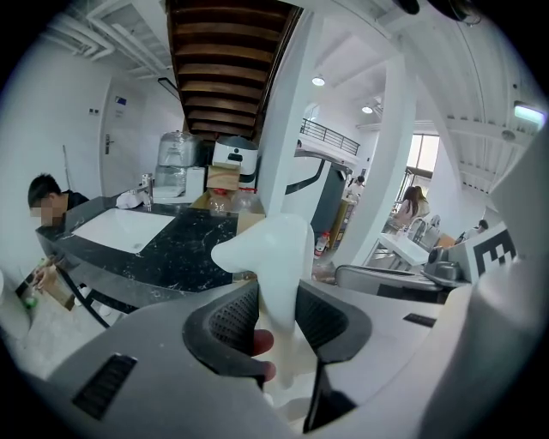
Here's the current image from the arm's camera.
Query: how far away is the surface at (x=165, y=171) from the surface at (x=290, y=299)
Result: Roughly 75.7 inches.
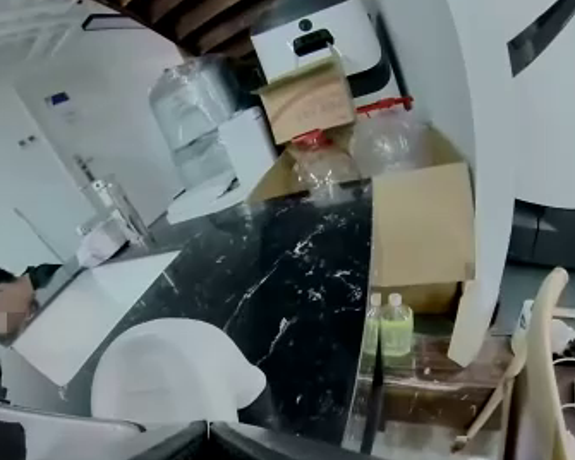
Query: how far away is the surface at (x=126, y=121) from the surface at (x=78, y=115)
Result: Roughly 22.8 inches.
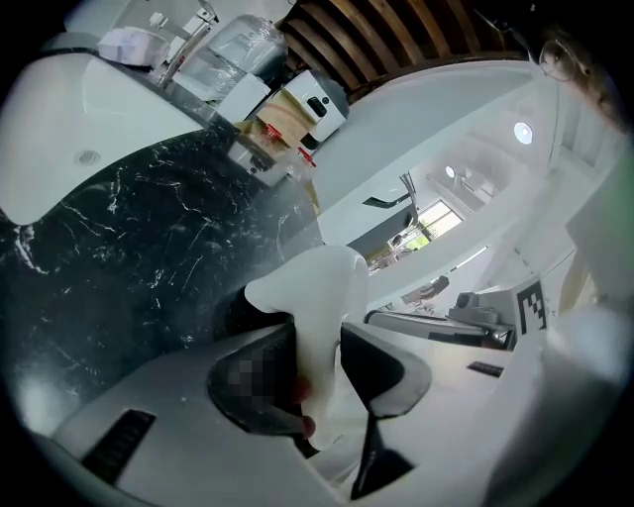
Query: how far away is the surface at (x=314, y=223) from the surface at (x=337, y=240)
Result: Roughly 35.4 inches.
